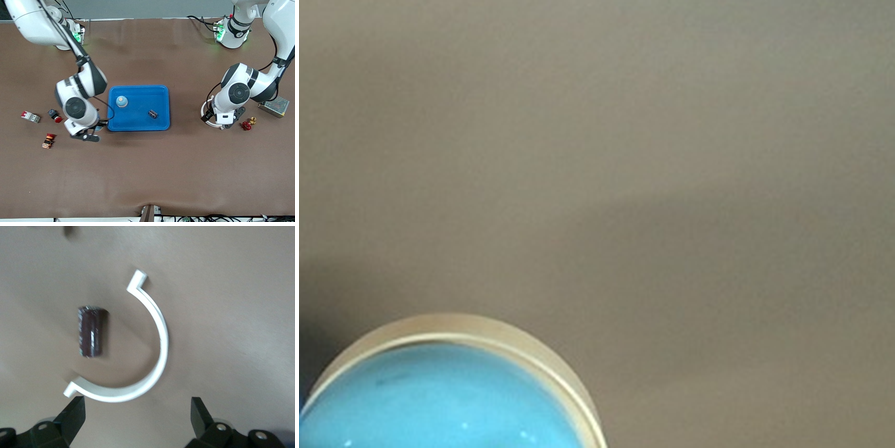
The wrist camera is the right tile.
does the camera sit more than 10 centimeters from the point at [437, 103]
Answer yes or no.
yes
does the camera sit more than 40 centimeters from the point at [681, 13]
Answer yes or no.
no
does the camera sit more than 20 centimeters from the point at [691, 446]
Answer yes or no.
yes
